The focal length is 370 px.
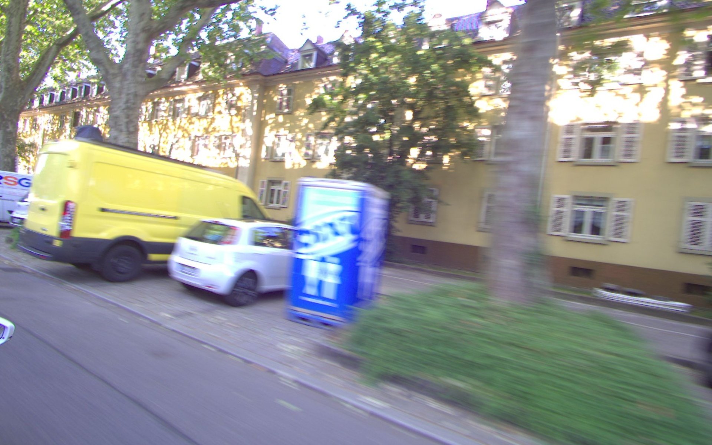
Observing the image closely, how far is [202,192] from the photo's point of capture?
27.4 ft

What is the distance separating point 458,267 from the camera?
55.5ft

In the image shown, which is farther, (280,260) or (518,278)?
(280,260)

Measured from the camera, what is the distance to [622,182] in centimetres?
1395

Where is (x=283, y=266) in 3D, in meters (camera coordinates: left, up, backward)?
(1.43, -0.64, -7.10)

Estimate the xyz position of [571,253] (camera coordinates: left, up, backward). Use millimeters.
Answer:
(-8556, -805, -14632)

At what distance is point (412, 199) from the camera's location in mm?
15005

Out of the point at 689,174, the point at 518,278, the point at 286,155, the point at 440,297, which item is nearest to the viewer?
the point at 518,278

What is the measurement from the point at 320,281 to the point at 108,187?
4.39 metres

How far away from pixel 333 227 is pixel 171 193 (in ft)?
13.6

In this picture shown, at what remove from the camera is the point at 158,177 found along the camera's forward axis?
749 cm

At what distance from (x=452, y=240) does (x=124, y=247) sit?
13527mm

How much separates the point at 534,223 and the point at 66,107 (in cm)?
4829

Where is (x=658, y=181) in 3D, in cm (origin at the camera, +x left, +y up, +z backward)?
(-1099, 179, -1338)

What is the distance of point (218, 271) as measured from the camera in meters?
6.03

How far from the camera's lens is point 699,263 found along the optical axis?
41.6ft

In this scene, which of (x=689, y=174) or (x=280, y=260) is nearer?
(x=280, y=260)

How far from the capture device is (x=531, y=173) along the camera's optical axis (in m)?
4.84

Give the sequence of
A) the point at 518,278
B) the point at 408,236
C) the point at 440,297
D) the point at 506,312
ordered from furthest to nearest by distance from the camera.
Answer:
the point at 408,236
the point at 440,297
the point at 518,278
the point at 506,312

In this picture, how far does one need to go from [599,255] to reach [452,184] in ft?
21.6

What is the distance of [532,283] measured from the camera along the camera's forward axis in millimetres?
4805

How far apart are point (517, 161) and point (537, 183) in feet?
1.28

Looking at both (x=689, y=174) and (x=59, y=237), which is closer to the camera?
(x=59, y=237)
